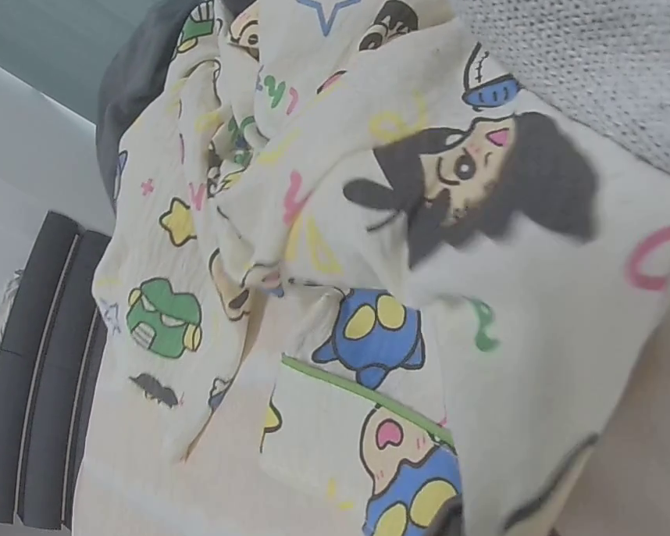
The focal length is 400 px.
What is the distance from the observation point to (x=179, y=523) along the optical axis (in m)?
0.206

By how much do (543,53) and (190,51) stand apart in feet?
0.661

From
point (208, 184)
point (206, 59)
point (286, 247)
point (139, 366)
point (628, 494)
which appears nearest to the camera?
point (628, 494)

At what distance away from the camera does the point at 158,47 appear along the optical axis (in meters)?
0.227

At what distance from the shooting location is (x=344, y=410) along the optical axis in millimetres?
119

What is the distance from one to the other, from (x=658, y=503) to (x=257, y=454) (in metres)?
0.154

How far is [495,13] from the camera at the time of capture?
0.088 meters

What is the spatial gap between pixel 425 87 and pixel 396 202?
0.132 feet

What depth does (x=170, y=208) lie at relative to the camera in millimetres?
207

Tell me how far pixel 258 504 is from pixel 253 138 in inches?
6.06

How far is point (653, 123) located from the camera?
0.214ft

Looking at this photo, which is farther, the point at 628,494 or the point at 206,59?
the point at 206,59

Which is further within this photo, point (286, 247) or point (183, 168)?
point (183, 168)

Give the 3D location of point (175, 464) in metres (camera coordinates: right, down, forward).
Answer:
(-0.100, 0.111, 0.230)

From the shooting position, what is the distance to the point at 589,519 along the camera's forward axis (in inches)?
2.78

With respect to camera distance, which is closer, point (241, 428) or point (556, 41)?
point (556, 41)

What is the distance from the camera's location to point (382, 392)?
4.47 inches

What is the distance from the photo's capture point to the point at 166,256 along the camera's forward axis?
0.215 metres

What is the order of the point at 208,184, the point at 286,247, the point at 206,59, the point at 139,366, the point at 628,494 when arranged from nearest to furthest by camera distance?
the point at 628,494 → the point at 286,247 → the point at 208,184 → the point at 206,59 → the point at 139,366

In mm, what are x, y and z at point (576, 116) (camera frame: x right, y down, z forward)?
(52, -36, 77)

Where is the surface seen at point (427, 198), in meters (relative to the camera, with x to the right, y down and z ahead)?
(0.020, -0.015, 0.088)
